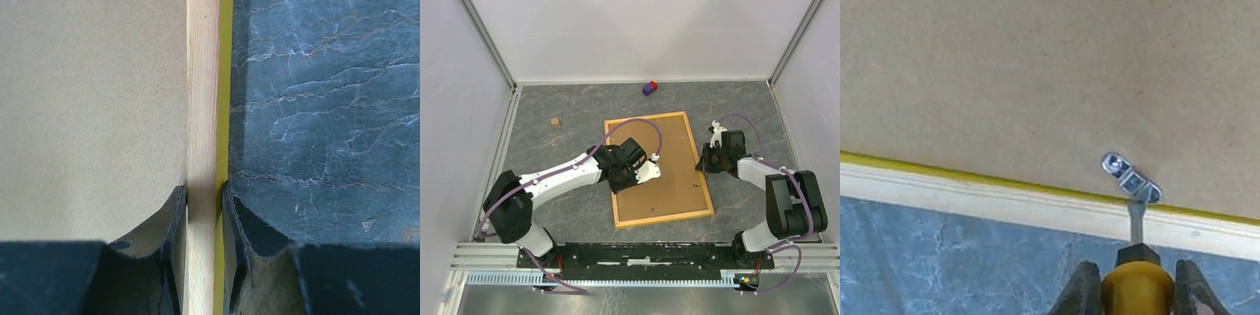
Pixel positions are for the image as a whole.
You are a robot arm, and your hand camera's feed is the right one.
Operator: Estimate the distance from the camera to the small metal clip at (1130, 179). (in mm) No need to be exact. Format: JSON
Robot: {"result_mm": 211}
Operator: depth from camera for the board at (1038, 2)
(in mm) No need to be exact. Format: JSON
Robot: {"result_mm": 190}
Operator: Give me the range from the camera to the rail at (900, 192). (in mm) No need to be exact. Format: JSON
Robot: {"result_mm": 243}
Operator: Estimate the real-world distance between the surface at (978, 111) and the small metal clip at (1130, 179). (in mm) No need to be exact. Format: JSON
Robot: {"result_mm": 58}
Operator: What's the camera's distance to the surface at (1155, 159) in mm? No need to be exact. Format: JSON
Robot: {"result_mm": 206}
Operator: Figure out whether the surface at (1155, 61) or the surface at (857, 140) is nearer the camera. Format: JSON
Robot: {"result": "surface at (1155, 61)"}
